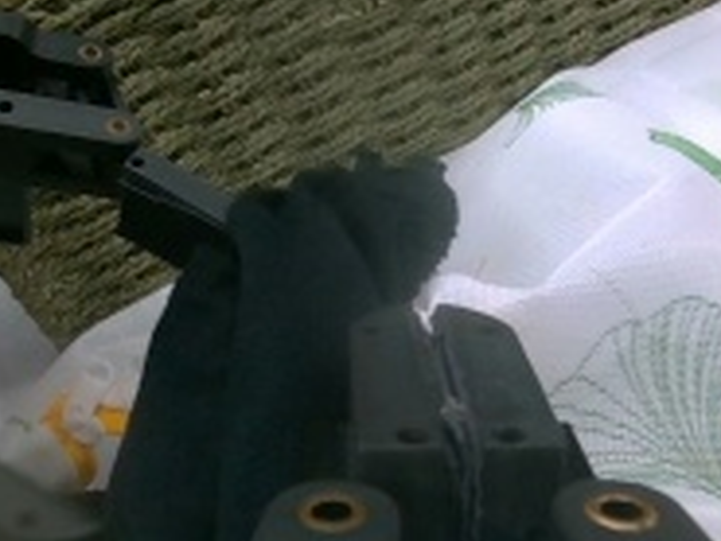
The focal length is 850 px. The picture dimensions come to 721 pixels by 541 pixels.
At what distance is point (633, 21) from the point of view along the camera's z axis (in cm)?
32.7

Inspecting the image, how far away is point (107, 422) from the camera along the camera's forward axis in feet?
0.840

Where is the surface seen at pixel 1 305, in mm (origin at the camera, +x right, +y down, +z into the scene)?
(-143, 14, 335)

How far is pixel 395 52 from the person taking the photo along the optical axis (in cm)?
29.2

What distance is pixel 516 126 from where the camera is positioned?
31.9 centimetres

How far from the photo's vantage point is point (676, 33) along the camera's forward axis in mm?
333

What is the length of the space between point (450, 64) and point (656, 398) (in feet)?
0.459

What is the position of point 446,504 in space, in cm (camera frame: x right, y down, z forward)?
(0.8, 2.2, 7.9)

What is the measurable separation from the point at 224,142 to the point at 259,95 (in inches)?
0.74

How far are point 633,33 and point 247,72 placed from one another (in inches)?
6.04

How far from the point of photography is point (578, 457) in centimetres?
8.3

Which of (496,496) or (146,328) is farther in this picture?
(146,328)

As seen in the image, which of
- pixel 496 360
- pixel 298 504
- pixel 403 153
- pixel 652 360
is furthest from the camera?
pixel 403 153

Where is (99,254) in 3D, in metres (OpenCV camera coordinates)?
(-0.086, -0.005, 0.280)

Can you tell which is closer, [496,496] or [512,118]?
[496,496]

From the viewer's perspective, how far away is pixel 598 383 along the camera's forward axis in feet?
0.767

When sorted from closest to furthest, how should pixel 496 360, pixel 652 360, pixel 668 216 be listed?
1. pixel 496 360
2. pixel 652 360
3. pixel 668 216

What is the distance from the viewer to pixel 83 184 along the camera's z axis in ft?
0.629

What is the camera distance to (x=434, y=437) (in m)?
0.080

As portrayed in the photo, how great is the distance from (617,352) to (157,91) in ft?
0.516

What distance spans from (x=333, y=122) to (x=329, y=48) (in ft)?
0.082

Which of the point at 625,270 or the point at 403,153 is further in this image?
the point at 403,153

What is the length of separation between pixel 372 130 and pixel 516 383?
22.1 cm
